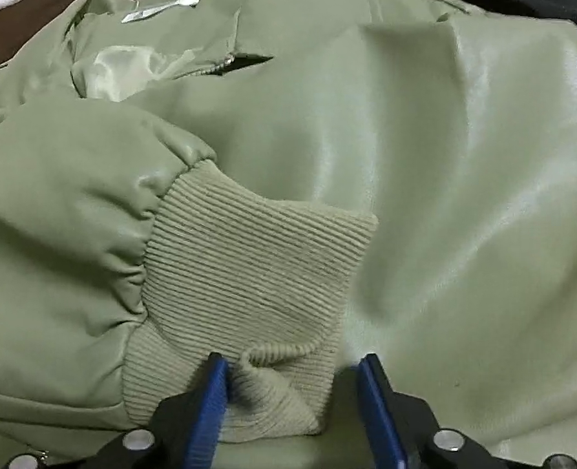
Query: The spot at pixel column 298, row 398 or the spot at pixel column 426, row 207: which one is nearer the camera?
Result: spot at pixel column 298, row 398
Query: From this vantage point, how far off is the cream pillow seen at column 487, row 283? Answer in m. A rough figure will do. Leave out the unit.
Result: not in this picture
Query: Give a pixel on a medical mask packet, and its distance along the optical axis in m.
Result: not in frame
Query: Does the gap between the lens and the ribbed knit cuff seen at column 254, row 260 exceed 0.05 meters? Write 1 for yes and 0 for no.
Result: 1
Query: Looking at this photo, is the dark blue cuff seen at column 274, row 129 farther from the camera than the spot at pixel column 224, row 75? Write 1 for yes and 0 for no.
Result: not found
